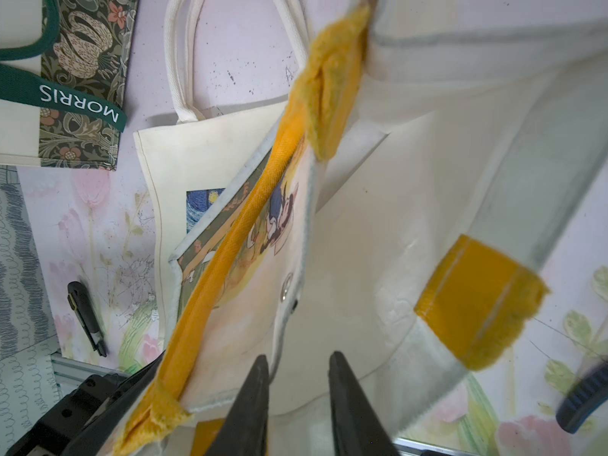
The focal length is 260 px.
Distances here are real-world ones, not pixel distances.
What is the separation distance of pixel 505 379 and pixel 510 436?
0.062 m

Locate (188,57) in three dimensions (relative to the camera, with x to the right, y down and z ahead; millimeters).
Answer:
(-156, -215, 335)

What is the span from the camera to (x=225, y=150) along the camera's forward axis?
329 mm

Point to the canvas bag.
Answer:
(350,237)

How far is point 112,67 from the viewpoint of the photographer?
1.211 ft

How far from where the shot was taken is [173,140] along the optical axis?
343mm

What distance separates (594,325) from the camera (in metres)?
0.245

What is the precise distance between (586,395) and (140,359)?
634 millimetres

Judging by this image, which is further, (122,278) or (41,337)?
(41,337)

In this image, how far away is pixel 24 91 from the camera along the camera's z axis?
301mm

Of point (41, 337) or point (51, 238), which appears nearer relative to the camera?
point (51, 238)

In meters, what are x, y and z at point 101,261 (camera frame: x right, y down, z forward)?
(-0.394, 0.060, 0.483)

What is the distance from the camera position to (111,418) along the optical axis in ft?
0.537

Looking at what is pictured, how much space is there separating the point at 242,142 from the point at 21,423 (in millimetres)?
798

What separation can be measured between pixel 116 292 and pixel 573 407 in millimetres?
657

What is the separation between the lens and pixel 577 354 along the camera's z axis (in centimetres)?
25.3

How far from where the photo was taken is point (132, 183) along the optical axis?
420mm

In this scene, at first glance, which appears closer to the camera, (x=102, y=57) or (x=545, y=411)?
(x=545, y=411)
